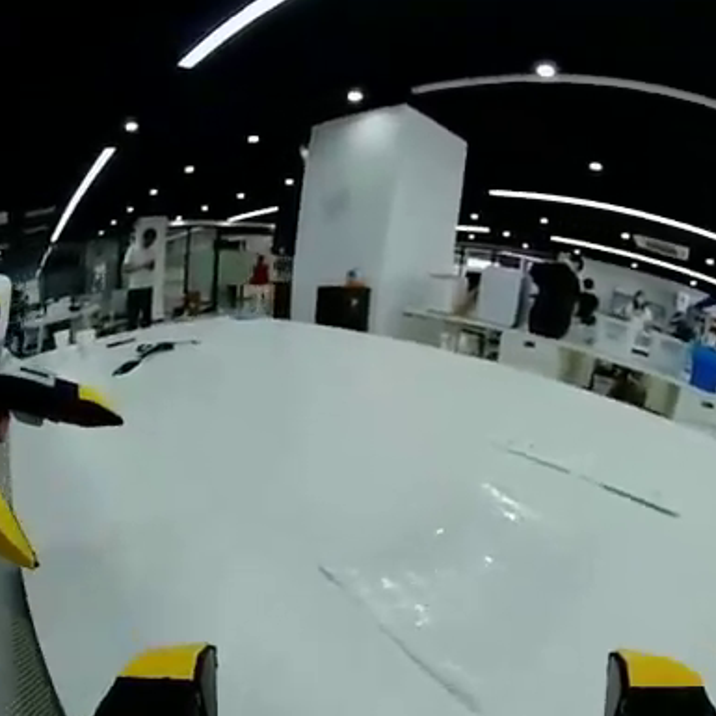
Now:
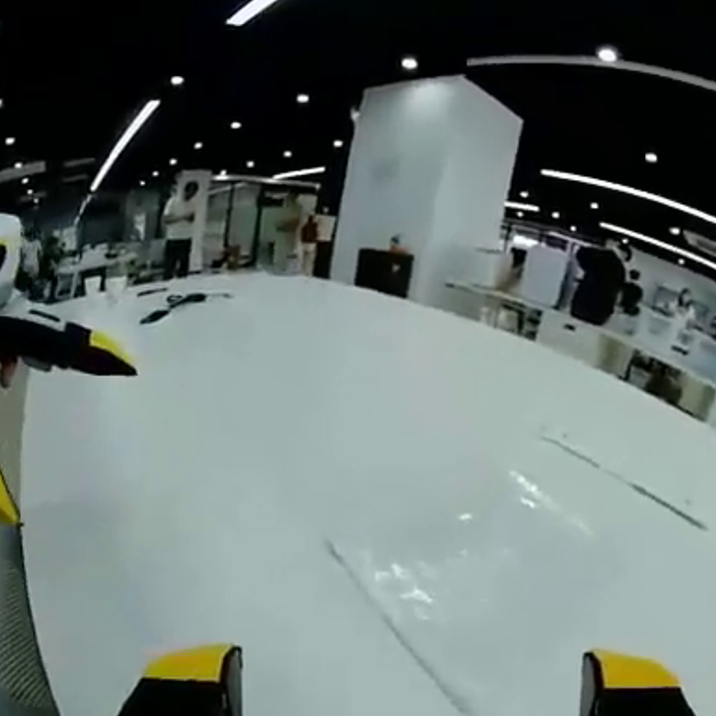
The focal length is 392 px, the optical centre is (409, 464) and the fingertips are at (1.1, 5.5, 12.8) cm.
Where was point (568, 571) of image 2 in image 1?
[550, 571]
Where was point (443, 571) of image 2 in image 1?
[432, 581]
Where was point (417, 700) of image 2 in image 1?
[421, 698]
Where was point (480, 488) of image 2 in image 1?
[457, 503]
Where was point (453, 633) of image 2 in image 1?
[447, 635]
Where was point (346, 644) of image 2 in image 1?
[347, 653]
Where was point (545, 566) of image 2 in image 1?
[528, 568]
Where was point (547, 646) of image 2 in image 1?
[539, 640]
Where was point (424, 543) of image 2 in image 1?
[410, 558]
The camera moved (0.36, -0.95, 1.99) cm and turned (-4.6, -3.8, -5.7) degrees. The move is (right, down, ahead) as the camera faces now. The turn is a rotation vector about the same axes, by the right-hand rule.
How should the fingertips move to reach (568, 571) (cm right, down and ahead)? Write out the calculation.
Same point in image 1: (550, 571)
Lens distortion: too large to triangulate
Estimated depth ≈ 30.0 cm
Right of the camera ≈ 13.2 cm
Down from the camera ≈ 8.9 cm
Offset = (right, down, depth) - fingertips = (13.2, 8.9, 30.0) - (1.1, 5.5, 12.8) = (12.1, 3.4, 17.2) cm
Between the fingers? no
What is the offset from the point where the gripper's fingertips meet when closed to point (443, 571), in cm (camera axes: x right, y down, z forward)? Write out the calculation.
Same point in image 1: (432, 581)
Lens distortion: small
Without the rotation = (432, 581) rotated by (4.6, 3.8, 5.7) degrees = (447, 551)
Disparity in y = 551 - 571 = -20 px
Pixels from centre = 551 - 464 = 87 px
Depth = (focal length · move down - pixels from centre · move ahead) / disparity = (392 · (-0.95) - 87 · 1.99) / (-20) = (-372.4 - 173.13) / (-20) = -545.53 / (-20) = 27.3 cm
Right of the camera ≈ 2.4 cm
Down from the camera ≈ 7.6 cm
Offset = (right, down, depth) - fingertips = (2.4, 7.6, 27.3) - (1.1, 5.5, 12.8) = (1.3, 2.1, 14.5) cm
Between the fingers? no
